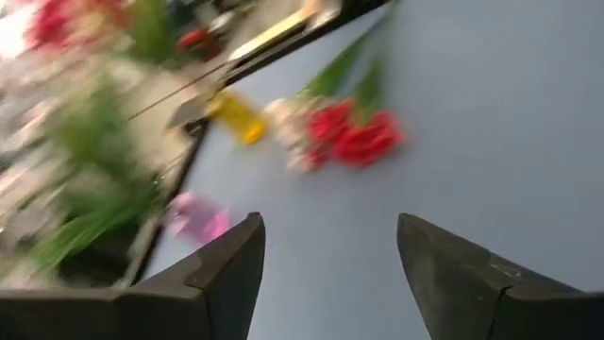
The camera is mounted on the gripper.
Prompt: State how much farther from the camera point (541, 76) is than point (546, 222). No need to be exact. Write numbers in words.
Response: six centimetres

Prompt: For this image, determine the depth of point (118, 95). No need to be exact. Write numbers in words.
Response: forty centimetres

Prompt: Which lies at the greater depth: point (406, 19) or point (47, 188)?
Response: point (406, 19)

